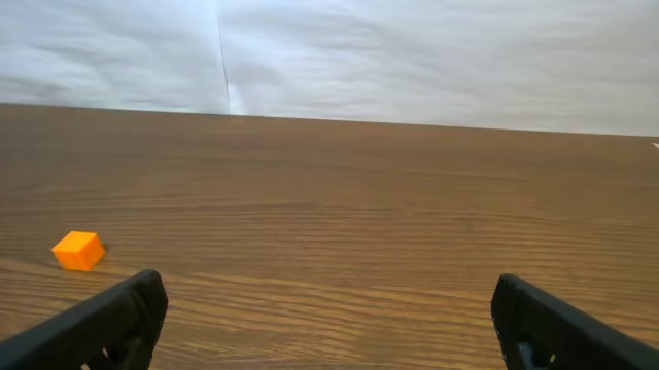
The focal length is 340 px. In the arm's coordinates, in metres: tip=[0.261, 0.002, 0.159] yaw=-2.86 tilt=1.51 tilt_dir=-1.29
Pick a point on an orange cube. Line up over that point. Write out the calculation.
Orange cube: at (78, 251)
Where the gripper would land: below the image
Offset right in the image ≈ -0.233 m
Offset up in the image ≈ 0.160 m
Image right, in the arm's axes = (cos(yaw), sin(yaw)) = (cos(-2.86), sin(-2.86)) = (-0.961, -0.278)
Image up, in the arm's axes = (-sin(yaw), cos(yaw)) = (0.278, -0.961)
Move = offset right * image right + offset up * image up = -0.233 * (-0.961, -0.278) + 0.160 * (0.278, -0.961) = (0.268, -0.089) m
Goal = tip + move = (0.261, 0.002) + (0.268, -0.089) = (0.529, -0.087) m
Distance to move = sqrt(0.268^2 + (-0.089)^2) = 0.282 m
Lined up already (within 0.02 m)? 0.282 >= 0.02, so no
